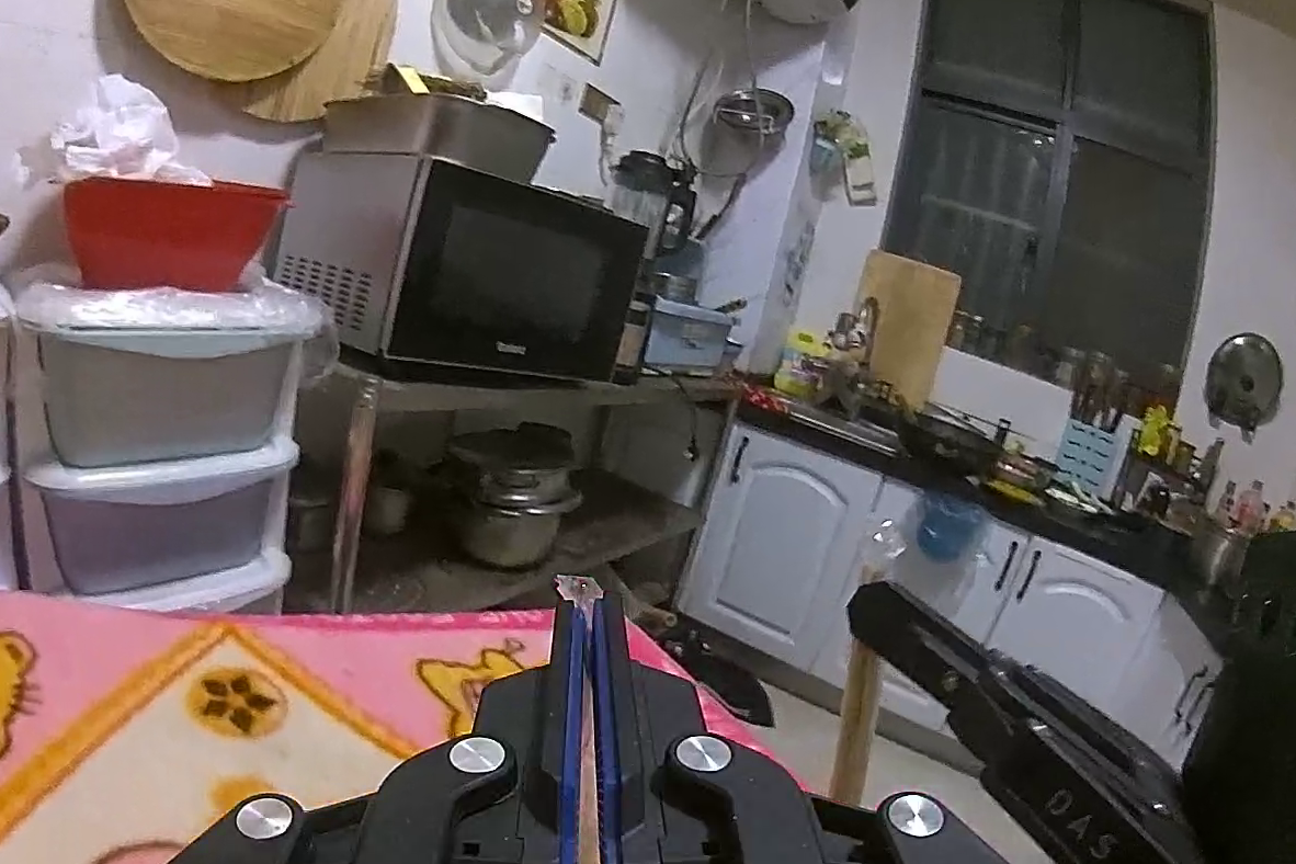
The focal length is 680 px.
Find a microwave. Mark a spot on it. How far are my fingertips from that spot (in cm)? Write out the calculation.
Where the fingertips would meet: pixel (574, 640), depth ≈ 13.1 cm
Microwave: pixel (433, 262), depth ≈ 79.6 cm
Forward = object depth - fingertip depth = 79.6 - 13.1 = 66.5 cm
Right of the fingertips ≈ -17.4 cm
Down from the fingertips ≈ -28.3 cm
Total distance = sqrt(forward^2 + right^2 + down^2) = sqrt(66.5^2 + (-17.4)^2 + (-28.3)^2) = 74.3 cm
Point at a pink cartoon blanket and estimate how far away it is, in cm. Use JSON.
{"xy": [56, 742], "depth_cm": 37.0}
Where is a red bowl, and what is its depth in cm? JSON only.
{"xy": [135, 232], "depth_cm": 55.0}
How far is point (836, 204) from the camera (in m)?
2.036
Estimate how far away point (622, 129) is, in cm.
156.3
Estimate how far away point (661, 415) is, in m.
1.860
